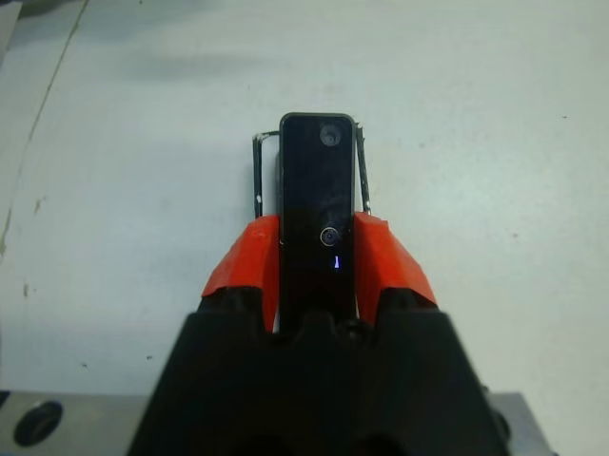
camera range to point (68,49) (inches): 7.4
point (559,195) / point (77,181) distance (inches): 9.9
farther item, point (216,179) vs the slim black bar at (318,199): point (216,179)
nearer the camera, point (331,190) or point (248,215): point (331,190)
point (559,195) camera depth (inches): 4.9
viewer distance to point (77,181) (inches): 6.6
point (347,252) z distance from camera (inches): 4.4
